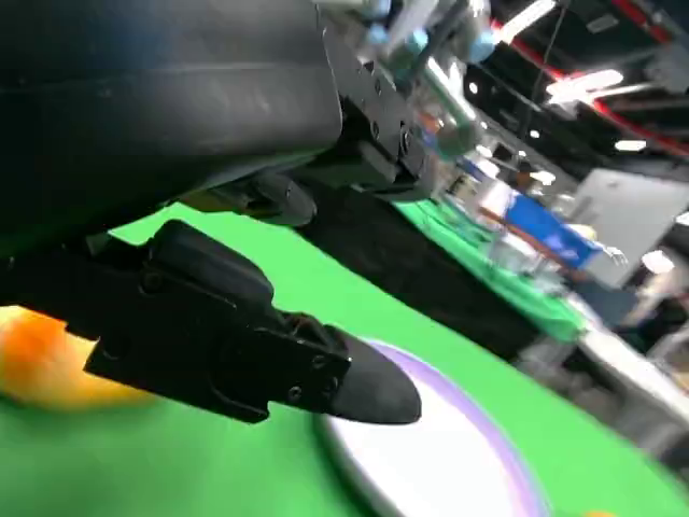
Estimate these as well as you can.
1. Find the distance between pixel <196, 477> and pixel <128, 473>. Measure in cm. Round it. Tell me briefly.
Roughly 3 centimeters.
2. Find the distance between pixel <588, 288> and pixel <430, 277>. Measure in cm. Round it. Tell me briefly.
Roughly 92 centimeters.
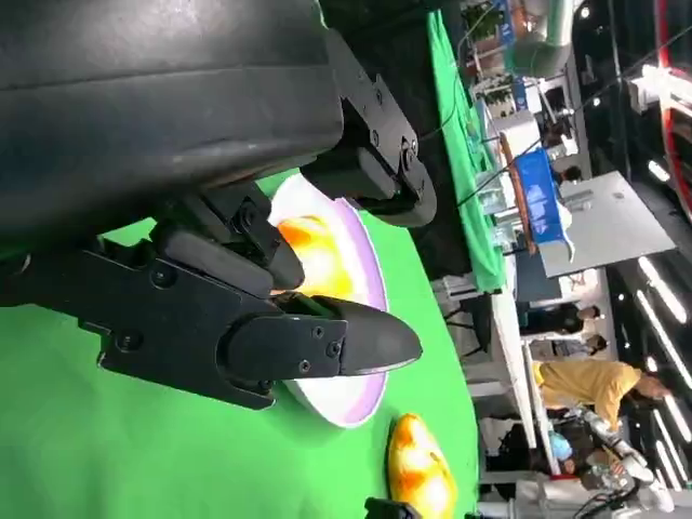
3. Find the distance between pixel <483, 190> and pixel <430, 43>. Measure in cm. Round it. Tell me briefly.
Roughly 34 centimeters.
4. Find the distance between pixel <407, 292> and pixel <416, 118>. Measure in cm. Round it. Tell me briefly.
Roughly 47 centimeters.
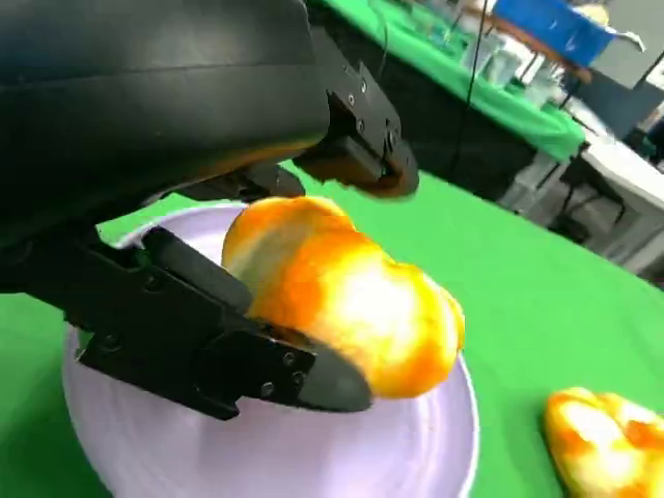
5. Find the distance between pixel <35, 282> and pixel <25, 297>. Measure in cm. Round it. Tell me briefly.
Roughly 14 centimeters.
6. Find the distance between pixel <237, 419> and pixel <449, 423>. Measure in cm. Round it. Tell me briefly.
Roughly 11 centimeters.
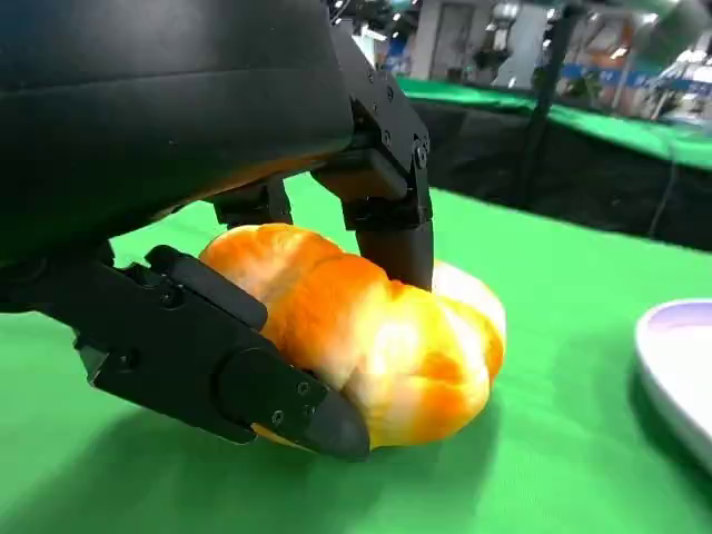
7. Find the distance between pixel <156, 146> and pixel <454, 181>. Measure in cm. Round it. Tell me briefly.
Roughly 90 centimeters.
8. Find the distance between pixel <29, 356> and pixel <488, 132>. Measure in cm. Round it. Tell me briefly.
Roughly 84 centimeters.
